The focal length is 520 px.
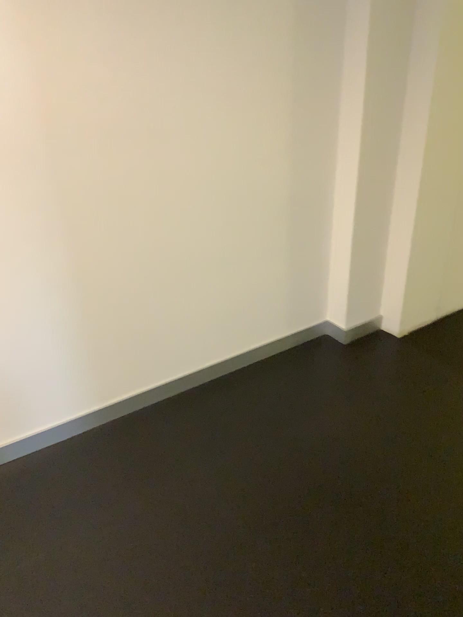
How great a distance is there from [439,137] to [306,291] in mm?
895

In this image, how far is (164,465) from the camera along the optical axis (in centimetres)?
192

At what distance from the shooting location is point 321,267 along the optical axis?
2.50 meters

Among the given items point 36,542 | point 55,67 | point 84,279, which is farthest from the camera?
point 84,279

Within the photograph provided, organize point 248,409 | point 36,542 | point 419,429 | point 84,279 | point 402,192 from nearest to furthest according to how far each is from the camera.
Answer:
point 36,542
point 84,279
point 419,429
point 248,409
point 402,192

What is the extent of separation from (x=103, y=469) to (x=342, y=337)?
4.34 feet

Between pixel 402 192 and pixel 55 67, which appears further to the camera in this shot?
pixel 402 192

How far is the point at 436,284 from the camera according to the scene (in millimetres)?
2643

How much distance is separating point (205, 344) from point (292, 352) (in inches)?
19.3

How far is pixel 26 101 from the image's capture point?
154 centimetres

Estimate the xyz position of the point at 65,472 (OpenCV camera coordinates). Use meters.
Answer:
(-0.62, 0.61, 1.90)

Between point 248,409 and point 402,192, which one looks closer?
point 248,409

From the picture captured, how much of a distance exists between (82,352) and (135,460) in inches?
18.0

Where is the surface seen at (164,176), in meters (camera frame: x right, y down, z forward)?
(-0.25, -0.47, 1.87)

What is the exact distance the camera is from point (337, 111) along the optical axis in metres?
2.14

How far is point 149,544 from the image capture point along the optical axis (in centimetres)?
162

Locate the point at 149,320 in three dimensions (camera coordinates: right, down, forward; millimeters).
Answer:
(-334, 56, 2080)

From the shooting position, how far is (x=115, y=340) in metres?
2.03

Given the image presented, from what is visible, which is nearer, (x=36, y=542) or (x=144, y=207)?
(x=36, y=542)

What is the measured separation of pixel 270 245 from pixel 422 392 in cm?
92

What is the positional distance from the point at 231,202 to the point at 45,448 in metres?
1.21

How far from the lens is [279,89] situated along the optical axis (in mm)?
1987

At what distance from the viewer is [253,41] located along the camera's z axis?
6.07 feet
